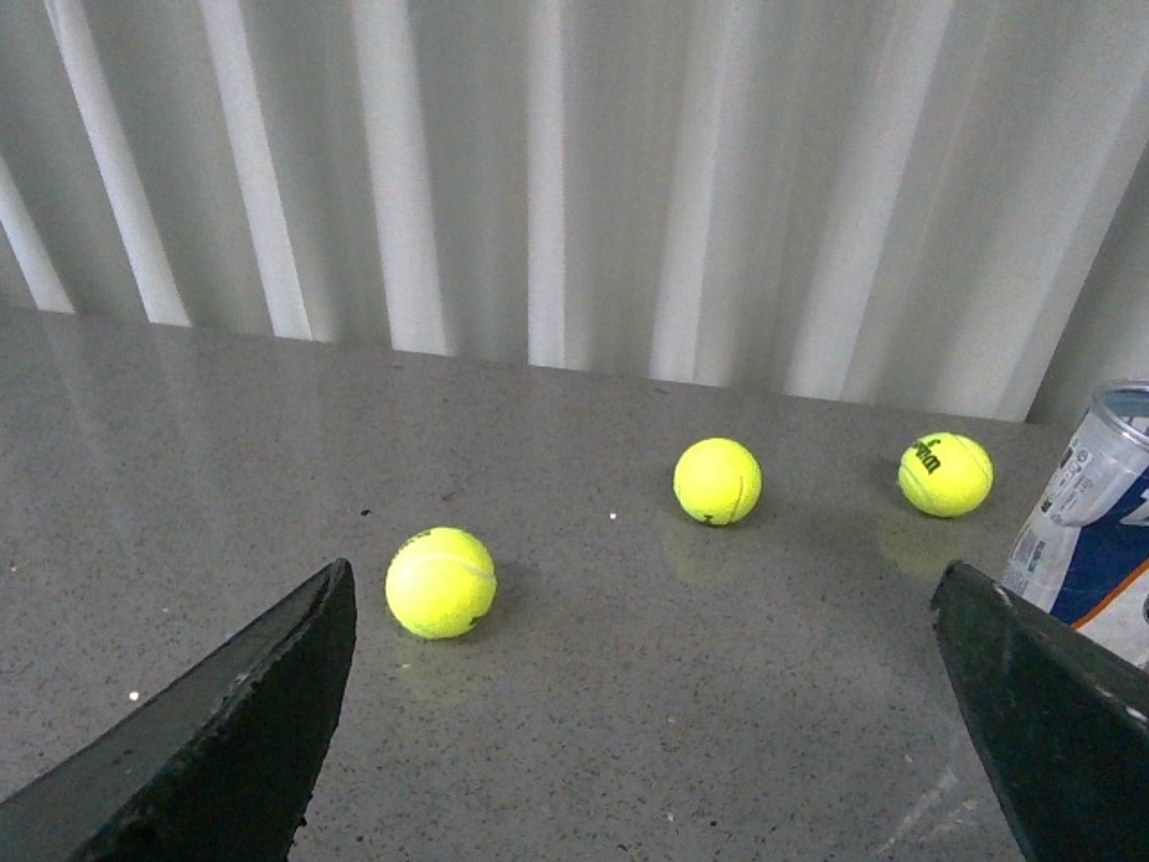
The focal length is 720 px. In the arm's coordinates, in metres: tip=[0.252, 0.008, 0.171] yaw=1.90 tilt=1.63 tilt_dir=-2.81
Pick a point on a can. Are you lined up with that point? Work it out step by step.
Can: at (1096, 523)
Going straight down, the gripper lands: below the picture
Gap right in the picture ≈ 0.238 m
Gap up in the picture ≈ 0.200 m
Picture right, in the arm's axes = (cos(yaw), sin(yaw)) = (cos(1.90), sin(1.90)) = (-0.323, 0.946)
Picture up, in the arm's axes = (-sin(yaw), cos(yaw)) = (-0.946, -0.323)
Move = gap right · picture right + gap up · picture up = 0.238 · (-0.323, 0.946) + 0.200 · (-0.946, -0.323) = (-0.266, 0.161) m
New position = tip + move = (0.252, 0.008) + (-0.266, 0.161) = (-0.014, 0.169) m
Distance to move = √((-0.266)² + 0.161²) = 0.311 m
Lined up (within 0.02 m)? 0.311 ≥ 0.02, so no
